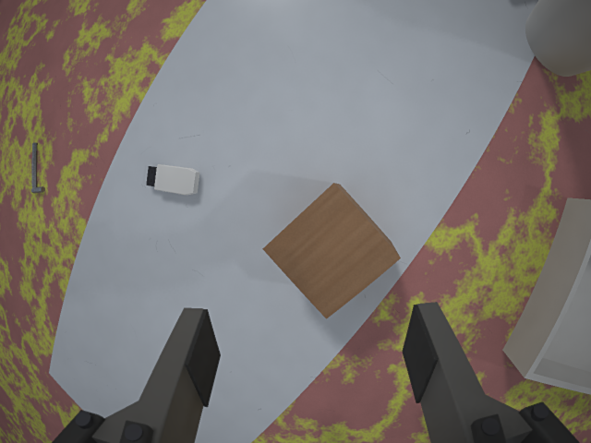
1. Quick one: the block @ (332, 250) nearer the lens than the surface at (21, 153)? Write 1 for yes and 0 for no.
1
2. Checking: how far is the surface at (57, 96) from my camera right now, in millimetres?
234 millimetres.
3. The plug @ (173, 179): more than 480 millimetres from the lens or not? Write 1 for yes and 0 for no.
0
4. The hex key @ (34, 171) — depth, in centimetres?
24.4 centimetres.
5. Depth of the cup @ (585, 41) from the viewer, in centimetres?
10.1 centimetres.
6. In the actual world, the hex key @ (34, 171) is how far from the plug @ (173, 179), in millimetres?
182 millimetres.
